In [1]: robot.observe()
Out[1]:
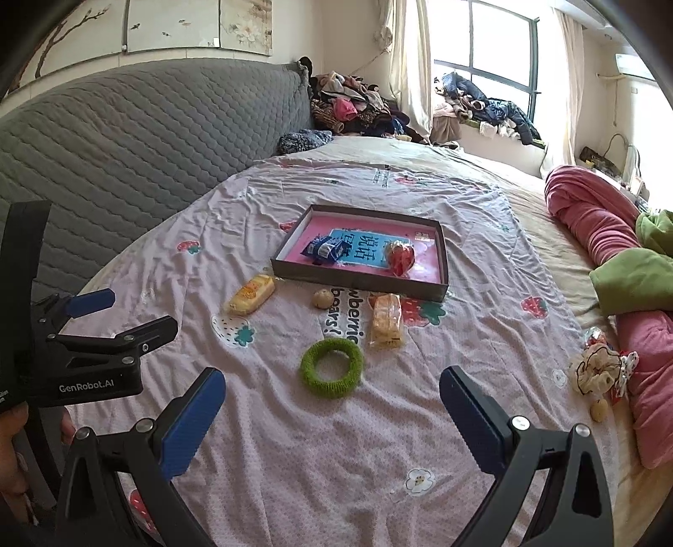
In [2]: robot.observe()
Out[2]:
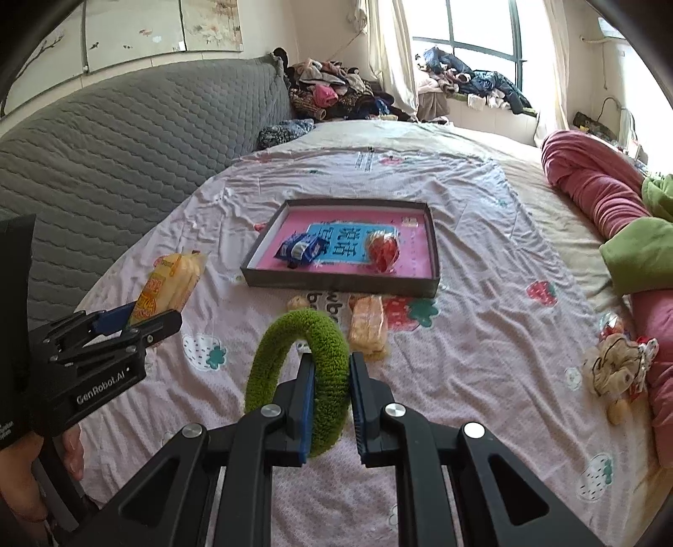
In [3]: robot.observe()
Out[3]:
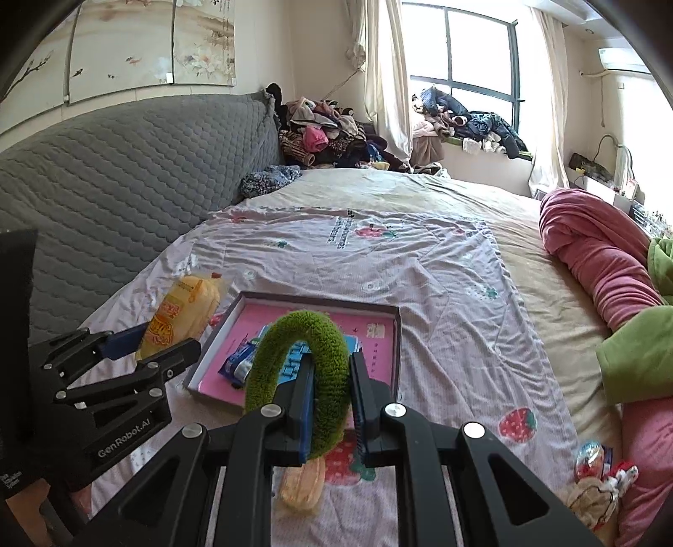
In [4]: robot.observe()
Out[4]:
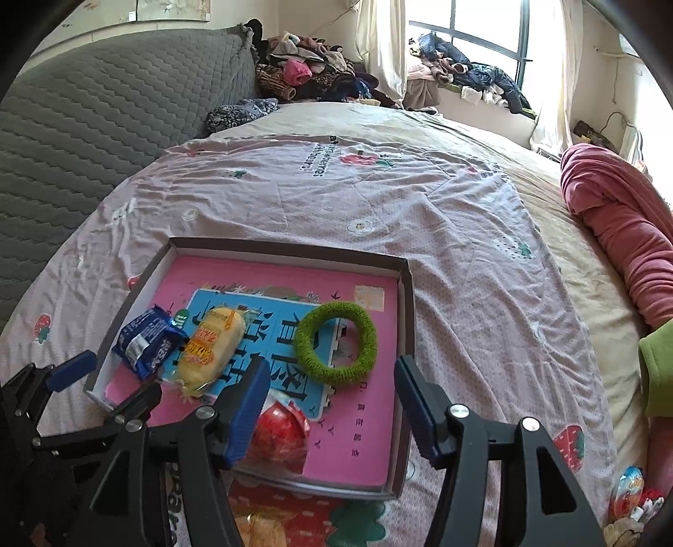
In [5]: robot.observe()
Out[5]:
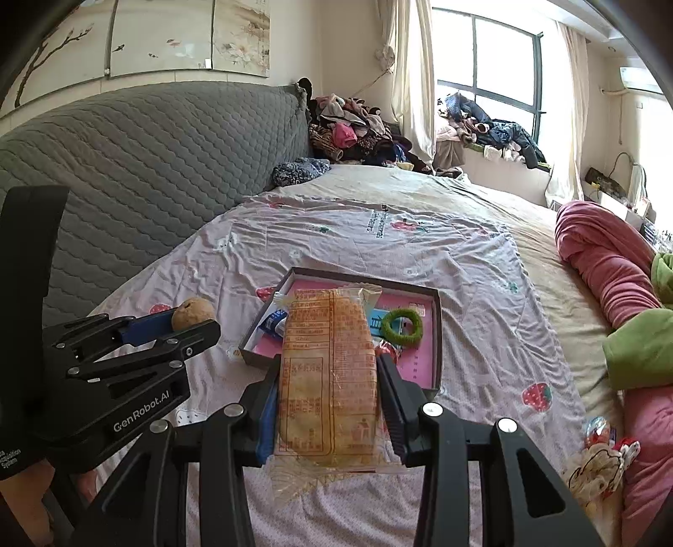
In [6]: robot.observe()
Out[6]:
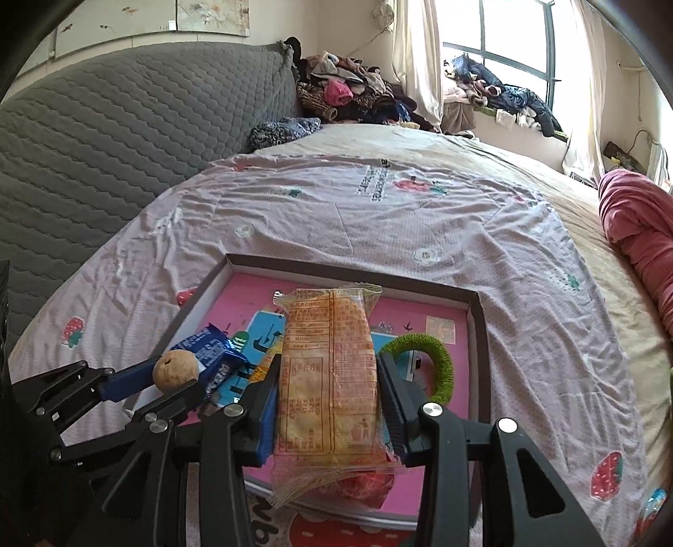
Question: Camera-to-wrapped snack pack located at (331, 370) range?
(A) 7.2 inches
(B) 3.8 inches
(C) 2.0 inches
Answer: (B) 3.8 inches

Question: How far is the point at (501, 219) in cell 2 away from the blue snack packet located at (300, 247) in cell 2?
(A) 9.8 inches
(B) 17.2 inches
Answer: (B) 17.2 inches

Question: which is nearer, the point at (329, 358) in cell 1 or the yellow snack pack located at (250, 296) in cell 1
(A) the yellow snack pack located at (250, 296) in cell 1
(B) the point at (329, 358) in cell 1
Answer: (B) the point at (329, 358) in cell 1

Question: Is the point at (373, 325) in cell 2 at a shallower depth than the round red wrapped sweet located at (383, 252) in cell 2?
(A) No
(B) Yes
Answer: (B) Yes

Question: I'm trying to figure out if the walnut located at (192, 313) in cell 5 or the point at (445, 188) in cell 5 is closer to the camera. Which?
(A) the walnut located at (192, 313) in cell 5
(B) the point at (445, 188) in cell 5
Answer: (A) the walnut located at (192, 313) in cell 5

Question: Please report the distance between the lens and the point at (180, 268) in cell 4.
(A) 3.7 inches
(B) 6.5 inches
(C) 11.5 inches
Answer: (C) 11.5 inches

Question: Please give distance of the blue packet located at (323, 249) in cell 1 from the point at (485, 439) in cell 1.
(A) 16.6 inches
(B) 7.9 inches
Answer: (A) 16.6 inches

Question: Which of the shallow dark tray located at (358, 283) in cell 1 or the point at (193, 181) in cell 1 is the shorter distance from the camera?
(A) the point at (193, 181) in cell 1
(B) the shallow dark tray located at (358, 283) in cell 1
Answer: (B) the shallow dark tray located at (358, 283) in cell 1

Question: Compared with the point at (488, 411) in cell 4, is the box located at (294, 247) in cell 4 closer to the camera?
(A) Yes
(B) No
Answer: (B) No

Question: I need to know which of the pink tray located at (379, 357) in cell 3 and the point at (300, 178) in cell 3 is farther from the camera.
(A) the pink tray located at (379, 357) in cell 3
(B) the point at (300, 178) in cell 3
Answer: (B) the point at (300, 178) in cell 3

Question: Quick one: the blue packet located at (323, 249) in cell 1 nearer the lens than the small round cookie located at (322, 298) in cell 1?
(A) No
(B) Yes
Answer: (A) No

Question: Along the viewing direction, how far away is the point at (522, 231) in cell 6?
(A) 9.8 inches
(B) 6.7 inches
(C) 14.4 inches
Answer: (C) 14.4 inches

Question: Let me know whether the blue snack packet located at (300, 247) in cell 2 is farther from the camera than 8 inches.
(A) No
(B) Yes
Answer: (B) Yes

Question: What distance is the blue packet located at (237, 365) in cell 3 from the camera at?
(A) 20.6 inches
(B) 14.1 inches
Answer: (B) 14.1 inches

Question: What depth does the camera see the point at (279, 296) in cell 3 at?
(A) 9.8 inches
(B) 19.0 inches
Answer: (B) 19.0 inches

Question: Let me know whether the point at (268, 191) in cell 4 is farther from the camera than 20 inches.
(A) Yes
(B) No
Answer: (B) No

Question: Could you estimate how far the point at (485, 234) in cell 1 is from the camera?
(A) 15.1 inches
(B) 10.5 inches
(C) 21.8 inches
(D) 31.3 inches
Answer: (C) 21.8 inches

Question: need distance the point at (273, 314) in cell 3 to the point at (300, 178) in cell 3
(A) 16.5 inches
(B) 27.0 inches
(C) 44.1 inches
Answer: (C) 44.1 inches

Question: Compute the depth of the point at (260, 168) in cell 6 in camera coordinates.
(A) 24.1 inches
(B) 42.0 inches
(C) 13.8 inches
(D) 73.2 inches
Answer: (A) 24.1 inches

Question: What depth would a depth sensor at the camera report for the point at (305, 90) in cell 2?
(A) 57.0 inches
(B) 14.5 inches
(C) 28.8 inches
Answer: (A) 57.0 inches

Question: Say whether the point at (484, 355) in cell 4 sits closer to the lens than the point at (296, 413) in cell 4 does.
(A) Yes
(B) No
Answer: (B) No

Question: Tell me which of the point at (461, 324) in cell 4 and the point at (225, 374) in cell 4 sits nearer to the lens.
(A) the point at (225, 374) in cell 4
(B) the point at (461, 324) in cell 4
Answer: (A) the point at (225, 374) in cell 4

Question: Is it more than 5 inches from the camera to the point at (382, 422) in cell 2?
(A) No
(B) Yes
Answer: (A) No

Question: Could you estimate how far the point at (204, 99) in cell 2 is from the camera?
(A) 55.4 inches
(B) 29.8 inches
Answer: (B) 29.8 inches

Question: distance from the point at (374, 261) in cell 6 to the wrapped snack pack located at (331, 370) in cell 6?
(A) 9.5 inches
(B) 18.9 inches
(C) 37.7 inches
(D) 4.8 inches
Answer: (A) 9.5 inches

